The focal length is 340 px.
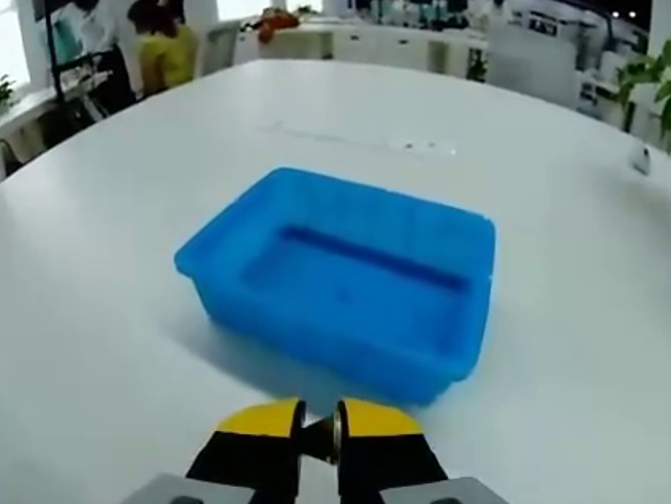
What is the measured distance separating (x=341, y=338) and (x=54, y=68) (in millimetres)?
1836

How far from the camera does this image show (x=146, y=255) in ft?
0.82

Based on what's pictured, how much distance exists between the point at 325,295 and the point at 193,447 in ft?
0.41

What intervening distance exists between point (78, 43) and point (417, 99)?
1.58 m

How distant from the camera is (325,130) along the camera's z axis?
0.45 metres

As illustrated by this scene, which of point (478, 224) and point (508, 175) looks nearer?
point (478, 224)

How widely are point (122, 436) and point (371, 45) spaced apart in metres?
2.66

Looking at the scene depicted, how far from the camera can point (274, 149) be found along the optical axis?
396mm

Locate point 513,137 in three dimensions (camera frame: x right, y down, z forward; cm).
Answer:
(29.0, -18.1, 46.3)

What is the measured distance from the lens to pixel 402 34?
6.684 ft

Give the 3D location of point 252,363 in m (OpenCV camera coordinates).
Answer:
(-0.047, 0.065, 0.183)

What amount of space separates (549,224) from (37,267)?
51.4 cm

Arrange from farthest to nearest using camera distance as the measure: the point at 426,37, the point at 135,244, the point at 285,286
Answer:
the point at 426,37 → the point at 135,244 → the point at 285,286

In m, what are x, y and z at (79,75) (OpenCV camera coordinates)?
(-1.668, -1.147, 1.484)

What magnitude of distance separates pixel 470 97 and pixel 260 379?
2.308 feet

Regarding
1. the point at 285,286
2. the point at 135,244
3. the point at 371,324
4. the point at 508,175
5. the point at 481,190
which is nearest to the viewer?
the point at 371,324

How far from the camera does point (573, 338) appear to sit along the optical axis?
7.42 inches

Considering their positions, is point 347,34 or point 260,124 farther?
point 347,34

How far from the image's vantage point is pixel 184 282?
228mm

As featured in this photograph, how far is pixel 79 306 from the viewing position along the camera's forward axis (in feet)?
0.67

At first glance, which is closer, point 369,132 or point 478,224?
point 478,224

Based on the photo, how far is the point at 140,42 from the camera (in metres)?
1.27

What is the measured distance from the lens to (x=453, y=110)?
546mm
